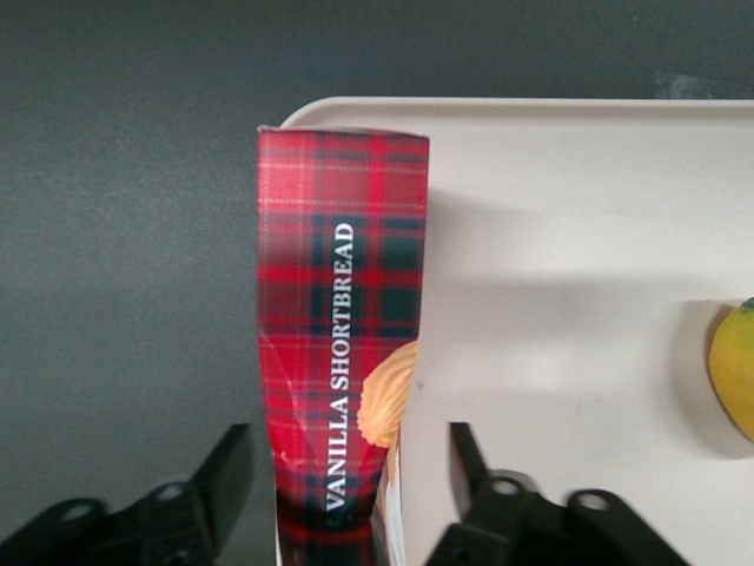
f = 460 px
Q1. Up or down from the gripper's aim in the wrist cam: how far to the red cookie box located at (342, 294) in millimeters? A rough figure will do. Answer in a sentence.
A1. Measured in the wrist cam image, the red cookie box located at (342, 294)'s vertical distance from the end effector's aim line is 60 millimeters up.

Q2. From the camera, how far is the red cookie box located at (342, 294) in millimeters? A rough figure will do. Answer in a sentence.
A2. The red cookie box located at (342, 294) has a depth from the camera of 105 millimeters.

